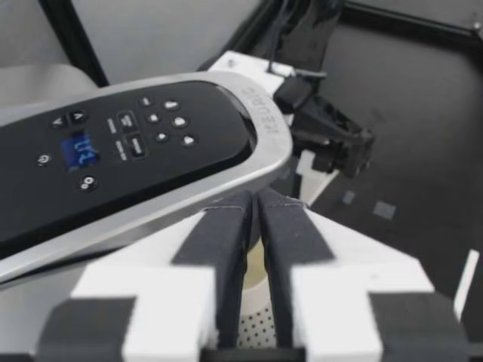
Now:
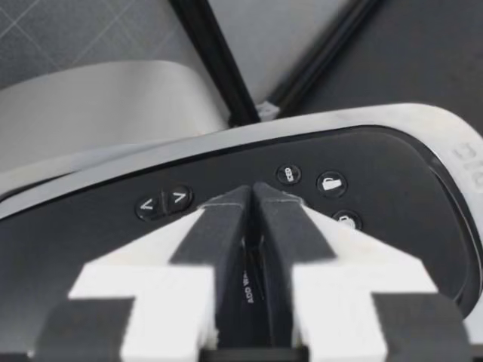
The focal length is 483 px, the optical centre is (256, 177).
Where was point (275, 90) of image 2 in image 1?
hidden
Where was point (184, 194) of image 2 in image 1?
[82, 115]
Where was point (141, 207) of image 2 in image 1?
[54, 124]
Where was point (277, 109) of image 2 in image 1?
hidden
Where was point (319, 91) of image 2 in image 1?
hidden
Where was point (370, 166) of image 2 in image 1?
[194, 96]
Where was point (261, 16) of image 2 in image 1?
[137, 75]
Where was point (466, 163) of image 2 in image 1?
[249, 94]
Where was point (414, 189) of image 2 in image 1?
[219, 105]
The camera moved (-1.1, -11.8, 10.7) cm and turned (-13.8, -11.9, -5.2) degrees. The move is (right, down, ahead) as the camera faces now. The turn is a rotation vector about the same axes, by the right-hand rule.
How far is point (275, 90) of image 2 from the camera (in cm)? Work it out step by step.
Match in image 1: hidden, so can't triangulate
Depth by eye: about 51.2 cm
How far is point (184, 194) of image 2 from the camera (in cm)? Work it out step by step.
Match in image 1: (82, 115)
Lens distortion: small
Corrected for the turn = (82, 115) rotated by (13.8, 11.9, 5.2) degrees = (193, -15)
Disparity in y = -15 - 194 = -209 px
Pixels from centre = -15 - 177 = -192 px
Depth = (focal length * move down - pixels from centre * move ahead) / disparity = (483 * (-11.8) - (-192) * 10.7) / (-209) = (-5699.4 - (-2054.4)) / (-209) = -3645 / (-209) = 17.4 cm
